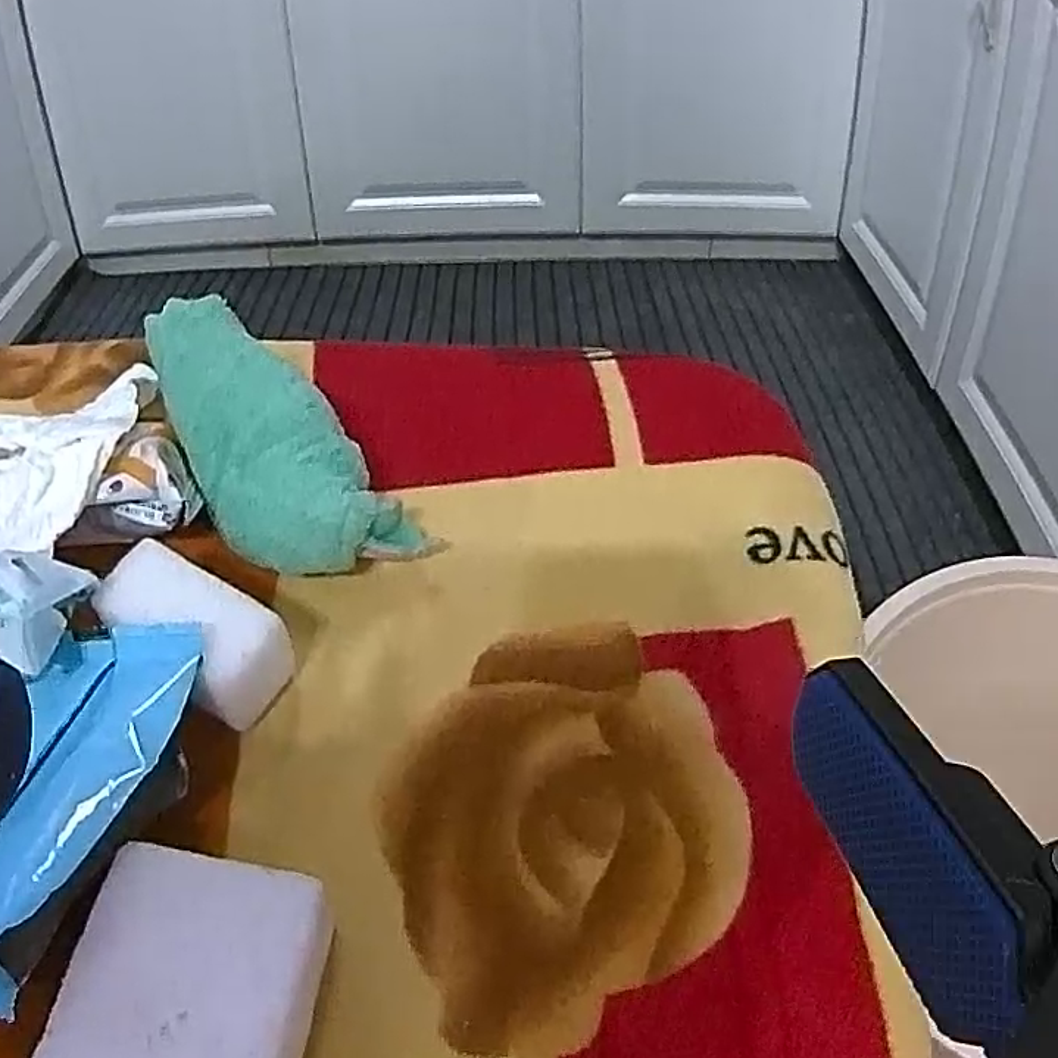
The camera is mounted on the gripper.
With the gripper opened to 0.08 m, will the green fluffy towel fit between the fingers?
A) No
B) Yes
B

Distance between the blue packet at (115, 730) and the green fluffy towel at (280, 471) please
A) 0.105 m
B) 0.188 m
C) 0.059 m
A

